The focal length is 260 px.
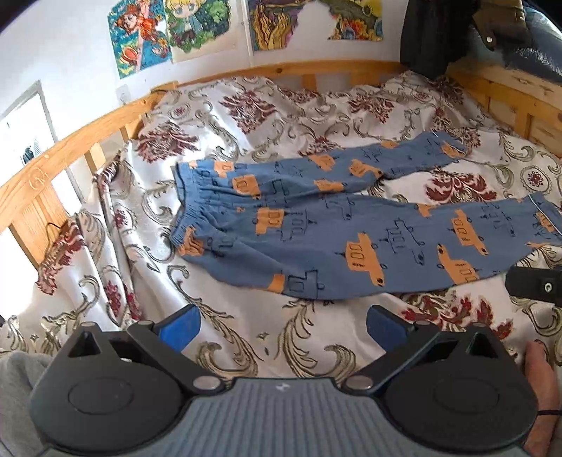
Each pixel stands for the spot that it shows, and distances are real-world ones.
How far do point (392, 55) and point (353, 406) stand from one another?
1.190m

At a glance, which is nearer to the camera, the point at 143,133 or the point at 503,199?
the point at 503,199

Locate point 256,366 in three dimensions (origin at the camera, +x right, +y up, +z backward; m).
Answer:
(-0.025, -0.110, -0.213)

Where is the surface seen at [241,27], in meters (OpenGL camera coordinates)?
(-0.160, 0.801, -0.713)

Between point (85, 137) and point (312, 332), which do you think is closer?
point (312, 332)

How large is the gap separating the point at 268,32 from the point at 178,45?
34.7 centimetres

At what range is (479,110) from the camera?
1.892ft

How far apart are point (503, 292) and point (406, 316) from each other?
5.94 inches

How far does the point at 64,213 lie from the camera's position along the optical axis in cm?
32.7

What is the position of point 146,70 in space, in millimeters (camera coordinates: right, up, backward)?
(-554, 693, -761)

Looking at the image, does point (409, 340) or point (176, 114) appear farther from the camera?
point (176, 114)

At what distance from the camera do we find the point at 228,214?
0.386 metres

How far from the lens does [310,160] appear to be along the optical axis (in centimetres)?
54.0

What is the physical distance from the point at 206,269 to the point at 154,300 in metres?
0.083

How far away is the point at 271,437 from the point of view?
4.1cm

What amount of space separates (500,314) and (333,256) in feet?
0.728

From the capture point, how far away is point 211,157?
0.504m

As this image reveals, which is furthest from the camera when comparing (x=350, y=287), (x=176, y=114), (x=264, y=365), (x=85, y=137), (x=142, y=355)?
(x=176, y=114)

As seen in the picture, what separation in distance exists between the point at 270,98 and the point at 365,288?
0.666 metres

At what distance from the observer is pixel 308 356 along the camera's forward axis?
21.8cm

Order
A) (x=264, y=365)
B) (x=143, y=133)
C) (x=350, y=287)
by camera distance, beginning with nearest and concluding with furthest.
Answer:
1. (x=264, y=365)
2. (x=350, y=287)
3. (x=143, y=133)

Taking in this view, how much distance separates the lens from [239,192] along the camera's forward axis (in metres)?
0.426

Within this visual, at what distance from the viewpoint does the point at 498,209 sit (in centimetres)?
32.8
